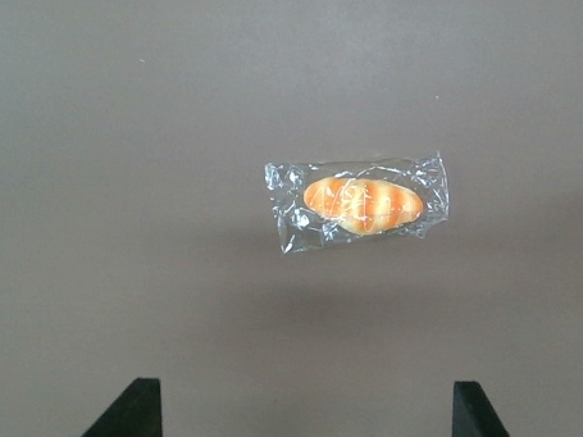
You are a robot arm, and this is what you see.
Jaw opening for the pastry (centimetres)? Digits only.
6.7
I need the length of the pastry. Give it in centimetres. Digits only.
13.9
